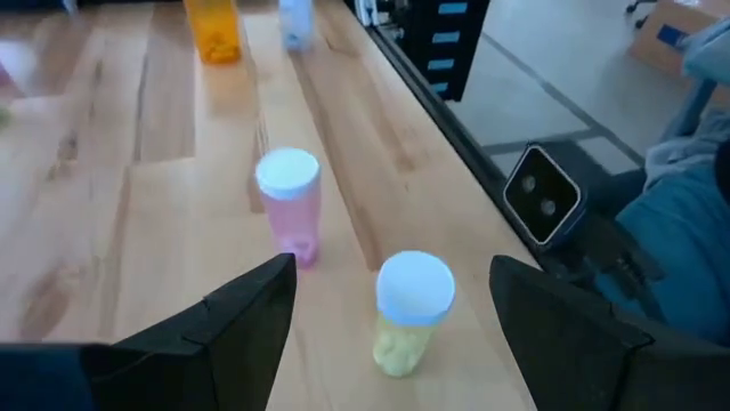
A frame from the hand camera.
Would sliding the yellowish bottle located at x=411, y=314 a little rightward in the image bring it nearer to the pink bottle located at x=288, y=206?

no

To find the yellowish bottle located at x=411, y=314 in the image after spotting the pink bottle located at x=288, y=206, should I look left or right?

right

